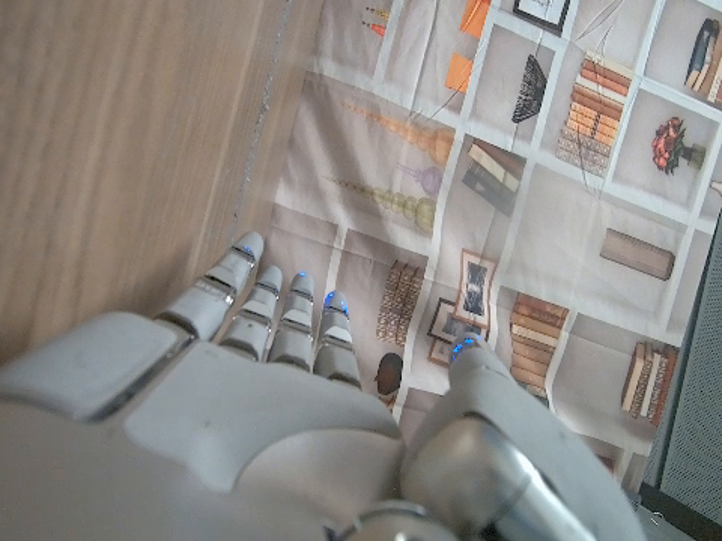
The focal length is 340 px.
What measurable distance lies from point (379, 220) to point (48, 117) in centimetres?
52.0

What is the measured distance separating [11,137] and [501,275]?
2.154ft

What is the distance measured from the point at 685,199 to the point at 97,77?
0.917 m

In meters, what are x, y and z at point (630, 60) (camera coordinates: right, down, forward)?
(0.485, -0.350, 0.664)

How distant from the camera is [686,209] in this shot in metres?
0.696

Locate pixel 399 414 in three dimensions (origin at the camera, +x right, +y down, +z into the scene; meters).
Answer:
(0.068, 0.242, 0.611)

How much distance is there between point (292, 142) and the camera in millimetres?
563

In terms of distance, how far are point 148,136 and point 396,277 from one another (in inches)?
19.69

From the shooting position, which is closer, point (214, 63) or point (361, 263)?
point (214, 63)

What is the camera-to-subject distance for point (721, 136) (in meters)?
0.703

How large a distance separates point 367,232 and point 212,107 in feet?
1.376

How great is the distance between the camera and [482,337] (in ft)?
2.016

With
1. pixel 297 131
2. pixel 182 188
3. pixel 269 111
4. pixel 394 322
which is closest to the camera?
pixel 182 188

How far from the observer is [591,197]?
2.160 ft

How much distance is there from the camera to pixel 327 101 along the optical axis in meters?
0.566

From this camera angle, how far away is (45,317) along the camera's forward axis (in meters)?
0.087

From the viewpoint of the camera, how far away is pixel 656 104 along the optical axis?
676 millimetres

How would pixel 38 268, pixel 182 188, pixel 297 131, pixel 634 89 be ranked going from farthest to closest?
pixel 634 89, pixel 297 131, pixel 182 188, pixel 38 268

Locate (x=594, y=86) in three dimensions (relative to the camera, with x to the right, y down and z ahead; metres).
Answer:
(0.417, -0.305, 0.652)

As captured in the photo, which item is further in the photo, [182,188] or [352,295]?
[352,295]

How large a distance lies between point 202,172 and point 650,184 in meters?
0.806

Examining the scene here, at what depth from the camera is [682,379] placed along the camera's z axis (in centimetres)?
138.0

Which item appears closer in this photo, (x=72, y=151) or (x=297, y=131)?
(x=72, y=151)
